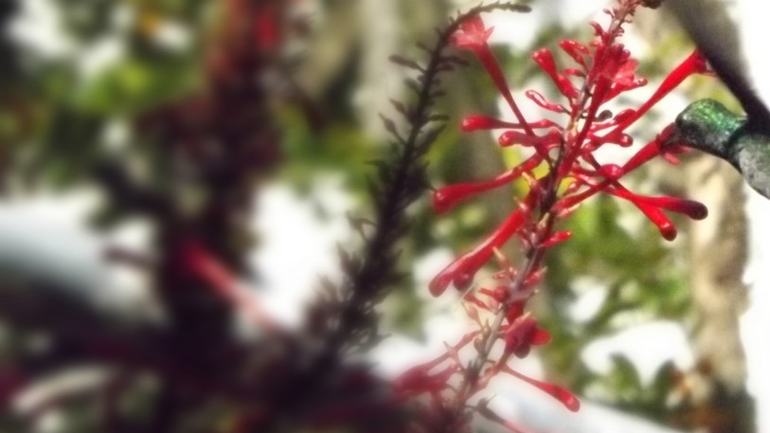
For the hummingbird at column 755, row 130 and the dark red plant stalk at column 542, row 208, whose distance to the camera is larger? It's the hummingbird.
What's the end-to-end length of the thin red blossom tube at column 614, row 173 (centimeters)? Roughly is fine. around 3 cm
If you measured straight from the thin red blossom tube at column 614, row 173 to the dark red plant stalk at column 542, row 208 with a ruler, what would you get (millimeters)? About 34 mm, straight-line.
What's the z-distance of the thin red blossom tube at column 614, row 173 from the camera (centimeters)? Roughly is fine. The camera is 43 cm from the thin red blossom tube at column 614, row 173.
